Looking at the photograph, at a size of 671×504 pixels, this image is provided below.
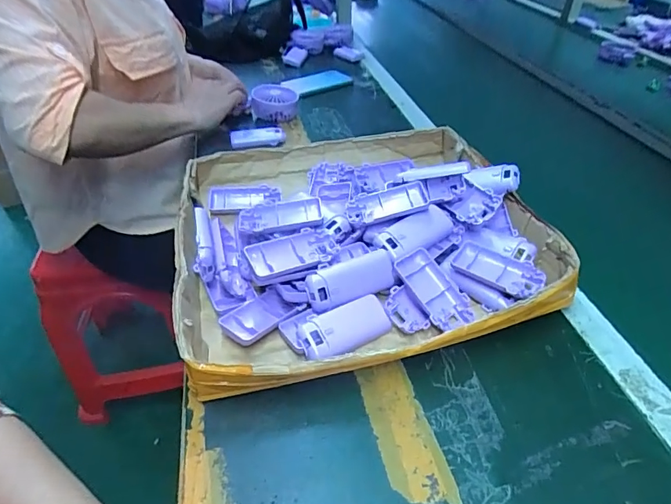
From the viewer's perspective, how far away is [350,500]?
333 millimetres

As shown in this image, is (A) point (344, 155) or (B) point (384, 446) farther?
(A) point (344, 155)

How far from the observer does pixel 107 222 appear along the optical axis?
0.82 metres

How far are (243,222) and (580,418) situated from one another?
40.0 centimetres

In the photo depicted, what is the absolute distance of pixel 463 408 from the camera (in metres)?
0.39

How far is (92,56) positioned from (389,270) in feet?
1.76

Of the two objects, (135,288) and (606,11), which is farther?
(606,11)

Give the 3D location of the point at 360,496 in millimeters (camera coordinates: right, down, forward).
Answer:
(20, 188, 335)

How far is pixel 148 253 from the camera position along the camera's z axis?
855 mm

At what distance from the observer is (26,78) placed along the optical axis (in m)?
0.54

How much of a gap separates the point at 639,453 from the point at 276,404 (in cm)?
31.5

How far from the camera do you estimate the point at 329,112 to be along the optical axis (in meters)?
0.92

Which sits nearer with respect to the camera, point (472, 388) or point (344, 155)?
point (472, 388)

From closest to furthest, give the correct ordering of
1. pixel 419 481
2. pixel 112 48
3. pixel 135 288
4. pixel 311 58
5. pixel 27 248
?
pixel 419 481 < pixel 112 48 < pixel 135 288 < pixel 311 58 < pixel 27 248

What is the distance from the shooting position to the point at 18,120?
0.53m

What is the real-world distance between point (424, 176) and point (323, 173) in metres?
0.18

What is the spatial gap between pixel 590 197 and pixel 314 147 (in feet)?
5.16

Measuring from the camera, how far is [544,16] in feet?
5.66

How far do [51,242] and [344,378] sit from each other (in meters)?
0.74

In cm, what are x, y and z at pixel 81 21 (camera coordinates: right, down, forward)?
(-35.3, -32.1, 62.9)

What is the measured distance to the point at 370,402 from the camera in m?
0.40

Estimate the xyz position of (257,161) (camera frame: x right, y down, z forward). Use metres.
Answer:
(-0.115, -0.135, 0.662)

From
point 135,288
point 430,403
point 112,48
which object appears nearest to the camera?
point 430,403
